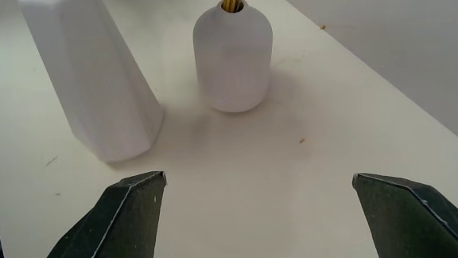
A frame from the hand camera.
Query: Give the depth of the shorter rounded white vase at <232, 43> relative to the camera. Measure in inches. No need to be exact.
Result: The shorter rounded white vase at <232, 43> sits about 10 in away.
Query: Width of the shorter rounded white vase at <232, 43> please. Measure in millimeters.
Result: Looks like 65 mm.
